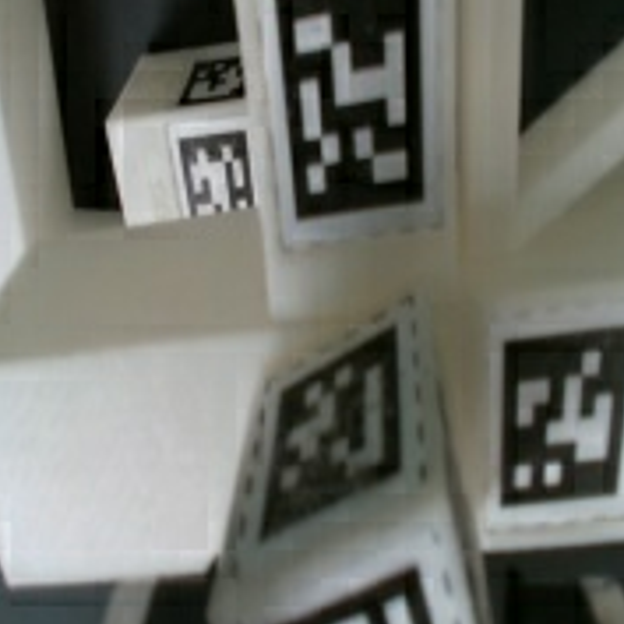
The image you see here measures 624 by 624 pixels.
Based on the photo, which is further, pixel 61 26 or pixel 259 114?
pixel 61 26

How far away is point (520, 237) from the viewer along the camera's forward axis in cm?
9.6

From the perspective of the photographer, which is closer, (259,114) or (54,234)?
(259,114)

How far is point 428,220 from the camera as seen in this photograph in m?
0.089

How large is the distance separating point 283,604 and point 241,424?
3.4 centimetres

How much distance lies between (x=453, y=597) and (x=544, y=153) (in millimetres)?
50

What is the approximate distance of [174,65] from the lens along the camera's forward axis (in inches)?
7.15

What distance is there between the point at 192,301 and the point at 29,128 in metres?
0.107

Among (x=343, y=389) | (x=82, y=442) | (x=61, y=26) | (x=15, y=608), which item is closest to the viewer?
(x=343, y=389)

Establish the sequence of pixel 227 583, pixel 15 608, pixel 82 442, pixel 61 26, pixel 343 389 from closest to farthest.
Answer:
pixel 227 583 < pixel 343 389 < pixel 82 442 < pixel 61 26 < pixel 15 608

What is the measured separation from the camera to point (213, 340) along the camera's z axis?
9.8 cm

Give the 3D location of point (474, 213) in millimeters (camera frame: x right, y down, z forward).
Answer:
(28, -10, 96)

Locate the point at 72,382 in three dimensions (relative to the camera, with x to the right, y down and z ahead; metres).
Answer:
(-0.044, 0.007, 0.103)

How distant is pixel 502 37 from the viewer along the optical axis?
0.287 feet

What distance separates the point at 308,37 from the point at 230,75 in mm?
95

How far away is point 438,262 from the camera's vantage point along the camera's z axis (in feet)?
0.298

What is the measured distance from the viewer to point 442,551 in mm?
68

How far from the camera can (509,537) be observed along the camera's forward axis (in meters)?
0.105

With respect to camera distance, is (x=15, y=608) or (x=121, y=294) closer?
(x=121, y=294)

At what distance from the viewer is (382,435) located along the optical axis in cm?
7.6

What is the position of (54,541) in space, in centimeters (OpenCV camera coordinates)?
(-5.1, 2.6, 11.3)

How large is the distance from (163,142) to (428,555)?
124 millimetres

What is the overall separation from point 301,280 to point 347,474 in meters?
0.025
